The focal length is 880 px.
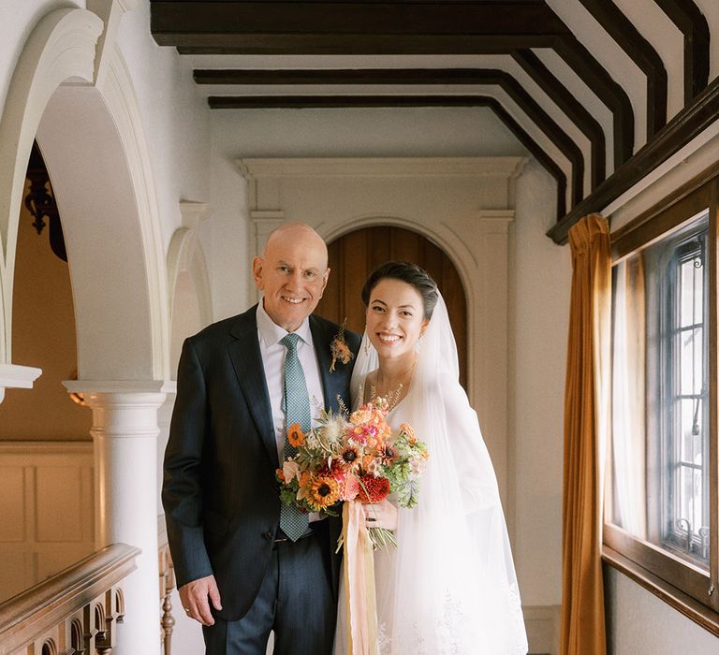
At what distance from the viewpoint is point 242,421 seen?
2.48 metres

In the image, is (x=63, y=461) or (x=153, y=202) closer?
(x=153, y=202)

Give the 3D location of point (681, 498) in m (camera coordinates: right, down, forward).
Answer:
(1.36, 0.72, 3.74)

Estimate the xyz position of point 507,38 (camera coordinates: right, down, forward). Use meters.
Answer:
(0.70, -1.36, 4.14)

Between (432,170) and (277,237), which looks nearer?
(277,237)

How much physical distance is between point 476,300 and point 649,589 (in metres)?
2.54

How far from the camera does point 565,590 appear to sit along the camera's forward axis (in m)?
4.74

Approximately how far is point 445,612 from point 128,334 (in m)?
1.87

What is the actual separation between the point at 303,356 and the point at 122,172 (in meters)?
1.31

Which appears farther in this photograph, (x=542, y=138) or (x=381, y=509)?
(x=542, y=138)

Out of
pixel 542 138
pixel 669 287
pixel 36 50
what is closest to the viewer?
pixel 36 50

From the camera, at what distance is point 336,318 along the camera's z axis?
19.7 feet

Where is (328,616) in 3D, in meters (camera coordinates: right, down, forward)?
(-0.09, 0.83, 2.54)

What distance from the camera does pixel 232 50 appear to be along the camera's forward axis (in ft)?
15.0

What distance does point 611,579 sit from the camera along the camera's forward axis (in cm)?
442

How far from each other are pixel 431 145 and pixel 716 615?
145 inches

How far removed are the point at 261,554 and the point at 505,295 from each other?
12.2 feet

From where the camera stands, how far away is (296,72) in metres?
5.21

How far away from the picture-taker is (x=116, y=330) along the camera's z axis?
12.3ft

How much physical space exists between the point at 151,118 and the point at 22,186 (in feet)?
5.93

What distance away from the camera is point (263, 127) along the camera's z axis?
593 cm

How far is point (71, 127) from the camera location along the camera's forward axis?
325 centimetres

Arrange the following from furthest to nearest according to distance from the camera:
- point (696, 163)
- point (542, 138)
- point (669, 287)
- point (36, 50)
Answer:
point (542, 138) > point (669, 287) > point (696, 163) > point (36, 50)
